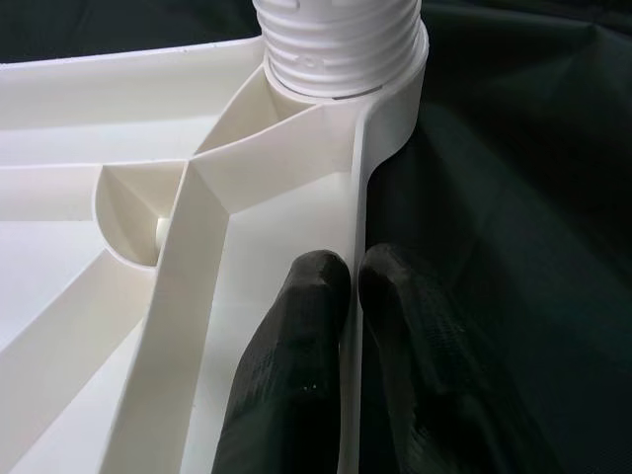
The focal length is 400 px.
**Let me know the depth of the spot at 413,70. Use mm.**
About 139 mm.

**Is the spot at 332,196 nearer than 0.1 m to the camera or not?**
No.

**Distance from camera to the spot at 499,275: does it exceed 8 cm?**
Yes.

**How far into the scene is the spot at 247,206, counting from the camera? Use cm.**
About 16.3 cm.

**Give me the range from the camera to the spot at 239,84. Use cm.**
About 18.6 cm.

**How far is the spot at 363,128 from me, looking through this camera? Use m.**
About 0.136 m.

